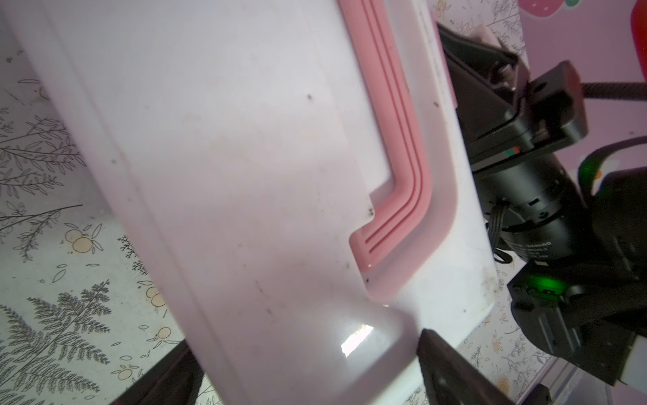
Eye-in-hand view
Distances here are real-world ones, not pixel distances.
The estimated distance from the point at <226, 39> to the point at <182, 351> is nine centimetres.
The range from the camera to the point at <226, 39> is six centimetres.
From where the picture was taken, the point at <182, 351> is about eight centimetres away.
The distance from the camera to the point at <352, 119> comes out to nine centimetres.
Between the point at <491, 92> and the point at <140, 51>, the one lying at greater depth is the point at <491, 92>.
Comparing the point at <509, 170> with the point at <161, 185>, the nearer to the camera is the point at <161, 185>.
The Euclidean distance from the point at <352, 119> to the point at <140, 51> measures seven centimetres.
